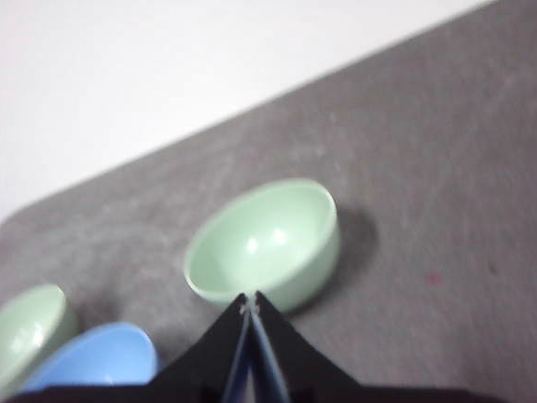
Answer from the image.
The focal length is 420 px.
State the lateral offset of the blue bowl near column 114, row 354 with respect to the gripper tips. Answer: 11.2 cm left, roughly.
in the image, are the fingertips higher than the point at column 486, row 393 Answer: Yes.
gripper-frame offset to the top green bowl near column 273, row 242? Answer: Shift 2.3 cm right, 9.2 cm down and 25.6 cm forward.
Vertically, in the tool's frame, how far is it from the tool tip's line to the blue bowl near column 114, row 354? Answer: A correction of 15.4 cm down.
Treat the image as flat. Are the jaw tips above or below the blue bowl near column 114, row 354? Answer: In the image, the jaw tips are above the blue bowl near column 114, row 354.
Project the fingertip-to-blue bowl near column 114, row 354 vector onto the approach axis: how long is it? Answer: Still 16.9 cm.
